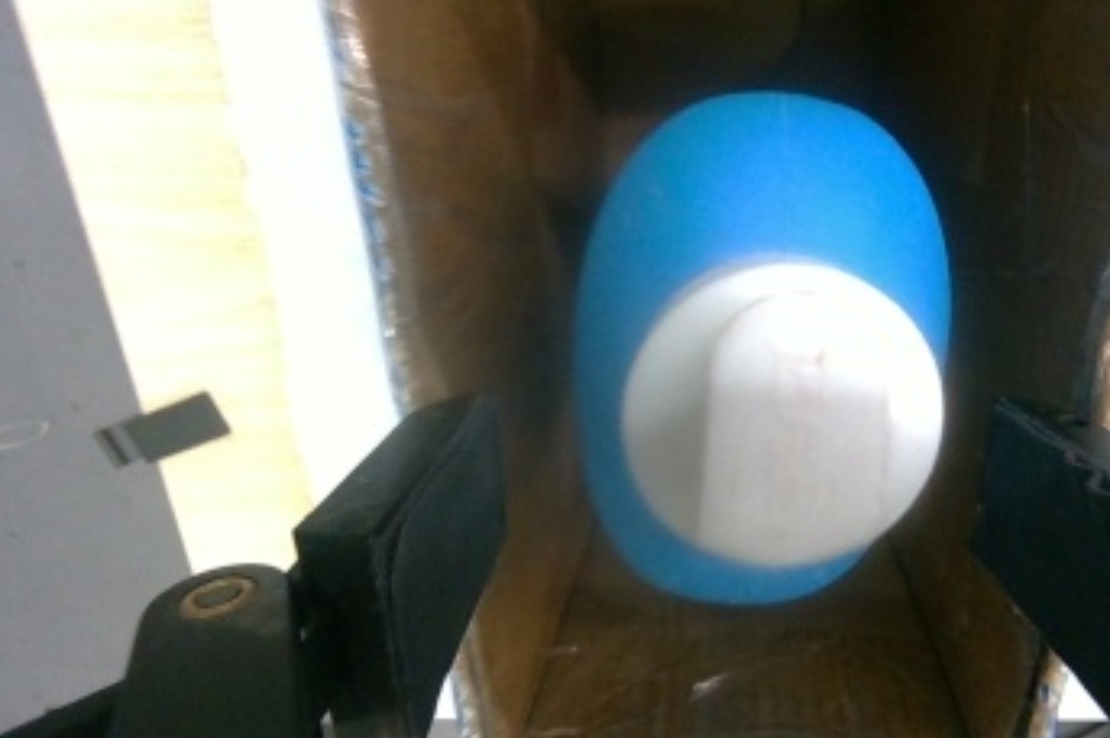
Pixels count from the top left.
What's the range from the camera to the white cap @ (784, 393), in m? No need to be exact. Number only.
0.06

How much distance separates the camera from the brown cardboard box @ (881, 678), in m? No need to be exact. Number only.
0.15

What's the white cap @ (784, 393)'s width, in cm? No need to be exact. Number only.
3

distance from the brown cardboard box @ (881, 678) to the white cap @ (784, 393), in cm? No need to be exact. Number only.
11

